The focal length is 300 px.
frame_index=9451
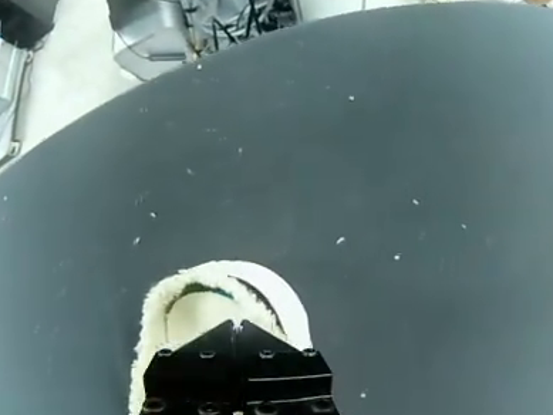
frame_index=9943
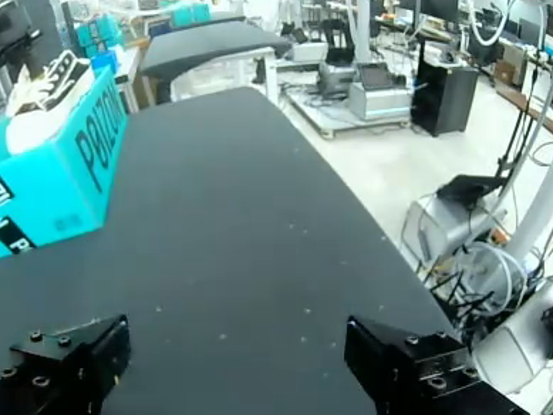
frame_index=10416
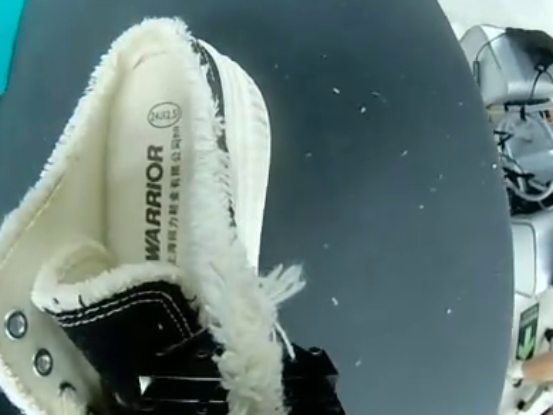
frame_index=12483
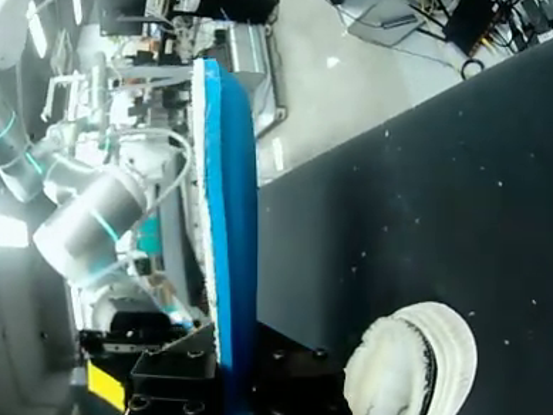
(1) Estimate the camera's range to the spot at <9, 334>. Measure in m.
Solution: From the viewpoint of this photo, the spot at <9, 334> is 2.50 meters away.
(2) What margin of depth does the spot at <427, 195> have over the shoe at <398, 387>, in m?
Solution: Along the optical axis, the spot at <427, 195> is offset behind the shoe at <398, 387> by 0.04 meters.
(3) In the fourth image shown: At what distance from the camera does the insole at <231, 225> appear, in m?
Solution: The insole at <231, 225> lies at roughly 0.07 meters from the camera.
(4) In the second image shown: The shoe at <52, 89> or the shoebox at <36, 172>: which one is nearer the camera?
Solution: Looking at the shoe at <52, 89> and the shoebox at <36, 172>, what sits nearer the lens is the shoebox.
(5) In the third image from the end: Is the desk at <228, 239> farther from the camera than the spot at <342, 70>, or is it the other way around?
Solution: From the camera's viewpoint, the farther of the desk at <228, 239> and the spot at <342, 70> is the spot at <342, 70>.
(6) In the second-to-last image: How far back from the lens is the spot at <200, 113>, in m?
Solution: In camera coordinates, the spot at <200, 113> has a depth of 0.10 meters.
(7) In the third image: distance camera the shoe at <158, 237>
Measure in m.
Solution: The photo places the shoe at <158, 237> at a depth of 0.10 meters.
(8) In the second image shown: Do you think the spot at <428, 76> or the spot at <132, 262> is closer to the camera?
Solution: Measured from the camera, the closer of the spot at <428, 76> and the spot at <132, 262> is the spot at <132, 262>.
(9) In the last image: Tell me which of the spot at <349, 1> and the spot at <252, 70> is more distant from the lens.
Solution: Seen from the camera, of the spot at <349, 1> and the spot at <252, 70> the further one is the spot at <252, 70>.
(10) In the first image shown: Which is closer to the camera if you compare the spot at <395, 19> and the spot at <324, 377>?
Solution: Of the spot at <395, 19> and the spot at <324, 377>, the camera is closer to the spot at <324, 377>.
